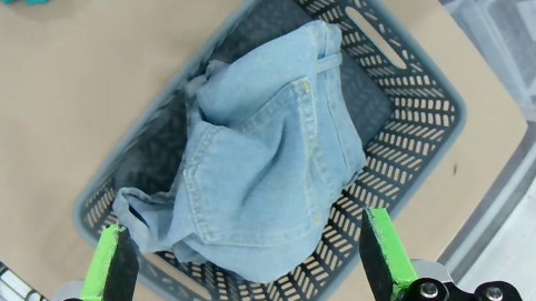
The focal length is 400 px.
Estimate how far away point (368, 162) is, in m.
0.44
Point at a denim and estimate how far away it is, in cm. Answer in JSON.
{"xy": [273, 153], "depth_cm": 30.7}
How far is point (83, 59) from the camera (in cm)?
35.9
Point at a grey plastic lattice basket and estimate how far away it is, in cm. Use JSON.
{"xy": [406, 111], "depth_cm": 44.2}
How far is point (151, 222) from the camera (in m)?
0.31
